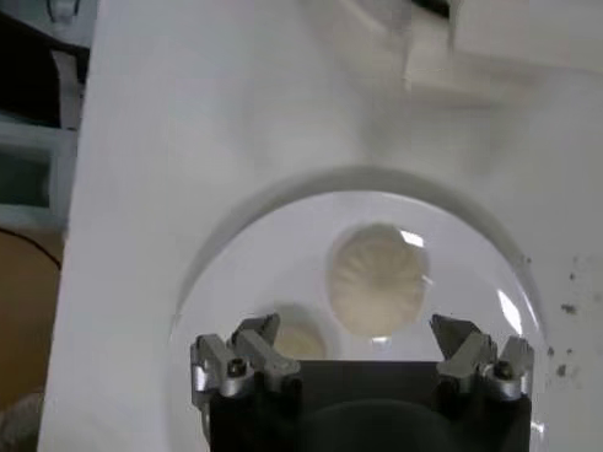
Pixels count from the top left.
- Depth-wise, which is further back, the point at x=36, y=286 or the point at x=404, y=346?
- the point at x=36, y=286
- How much distance lies between the point at x=36, y=286 and the point at x=109, y=231, point to point in mm? Roughly is fine.
- 838 mm
- I need to know if the point at x=279, y=183 is closer than 140 mm to the camera.
- no
- what is distance of the point at x=109, y=231 to the camera
Report lengths in mm. Roughly is fine.
- 354 mm
- Find the depth of the point at x=595, y=176. Report lengths in mm. Roughly is fine.
- 342 mm
- Camera-to-point at x=588, y=360 range in mm? Roughly is fine.
- 338 mm
- Estimate how far the point at x=279, y=183 lies from the point at x=404, y=346 in the physical scene. Report lengths in mm. Roughly is fine.
- 178 mm
- How far does the camera sit from the point at x=598, y=407 in mm? Roughly is fine.
- 336 mm
